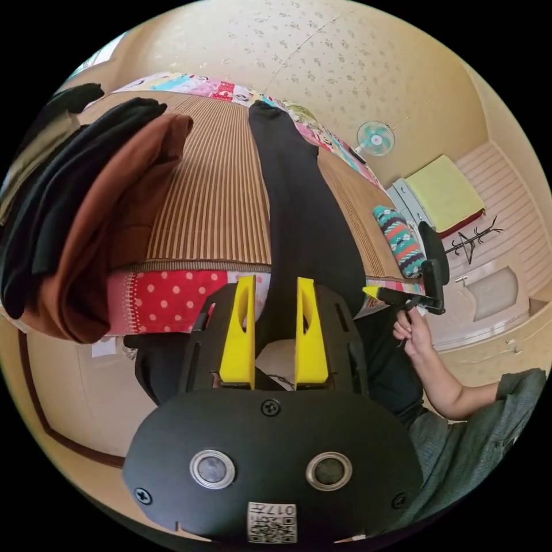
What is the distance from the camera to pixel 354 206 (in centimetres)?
58.8

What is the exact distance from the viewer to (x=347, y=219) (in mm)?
492

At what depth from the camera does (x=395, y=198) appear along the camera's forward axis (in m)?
1.84

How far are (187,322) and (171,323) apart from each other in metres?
0.02

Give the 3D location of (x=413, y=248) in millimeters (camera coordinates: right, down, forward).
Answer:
(615, -160, 584)

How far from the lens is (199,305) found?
0.20 m

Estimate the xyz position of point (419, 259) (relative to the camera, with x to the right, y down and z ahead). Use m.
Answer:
(0.634, -0.105, 0.566)

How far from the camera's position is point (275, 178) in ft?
1.09

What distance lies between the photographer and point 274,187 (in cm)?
32.0

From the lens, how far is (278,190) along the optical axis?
12.62 inches

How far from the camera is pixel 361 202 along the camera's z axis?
2.185 ft

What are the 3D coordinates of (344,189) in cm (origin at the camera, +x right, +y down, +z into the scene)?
(28.7, -40.9, 60.9)

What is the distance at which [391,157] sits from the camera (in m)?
1.42
